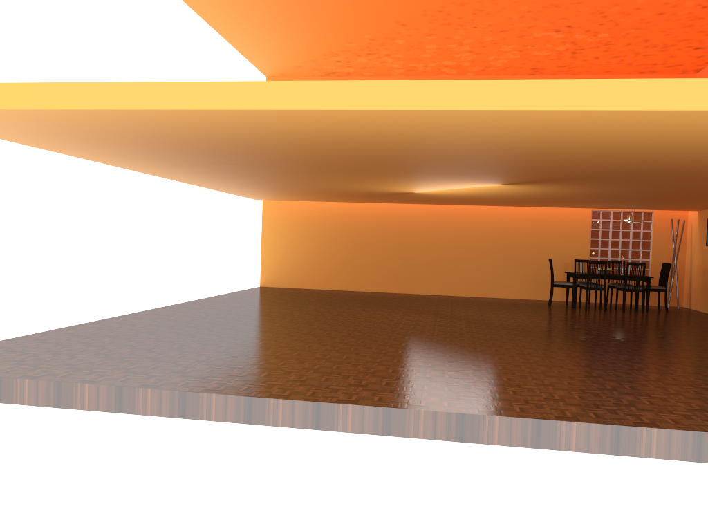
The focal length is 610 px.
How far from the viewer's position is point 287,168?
6.51m

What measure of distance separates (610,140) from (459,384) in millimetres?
1976

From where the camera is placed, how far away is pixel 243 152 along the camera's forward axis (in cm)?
544

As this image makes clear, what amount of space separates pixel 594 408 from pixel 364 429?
1392mm

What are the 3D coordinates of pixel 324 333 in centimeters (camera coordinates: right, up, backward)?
(-30, -70, -634)

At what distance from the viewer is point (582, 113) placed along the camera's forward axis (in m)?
3.41

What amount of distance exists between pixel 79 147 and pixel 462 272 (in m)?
7.81

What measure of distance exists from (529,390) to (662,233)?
27.7 feet

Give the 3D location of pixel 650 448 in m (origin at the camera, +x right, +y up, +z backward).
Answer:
(1.61, -1.00, -3.34)

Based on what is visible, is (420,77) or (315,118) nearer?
(315,118)

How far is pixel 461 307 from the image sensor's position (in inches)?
379

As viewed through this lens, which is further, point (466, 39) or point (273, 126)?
point (466, 39)

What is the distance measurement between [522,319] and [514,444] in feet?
16.3

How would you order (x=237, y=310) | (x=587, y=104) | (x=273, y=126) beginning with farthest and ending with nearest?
(x=237, y=310), (x=273, y=126), (x=587, y=104)

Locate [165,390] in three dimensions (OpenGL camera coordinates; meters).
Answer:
(-1.16, -0.77, -3.77)

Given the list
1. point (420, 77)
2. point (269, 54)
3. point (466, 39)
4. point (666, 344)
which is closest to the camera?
point (666, 344)

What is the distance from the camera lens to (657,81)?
129 inches

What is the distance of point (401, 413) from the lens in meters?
3.55

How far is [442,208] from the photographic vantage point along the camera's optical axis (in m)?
11.8

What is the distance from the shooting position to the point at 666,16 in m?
8.39

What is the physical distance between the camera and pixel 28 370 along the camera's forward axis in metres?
4.17

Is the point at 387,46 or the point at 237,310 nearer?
the point at 237,310

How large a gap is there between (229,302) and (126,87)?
5606mm
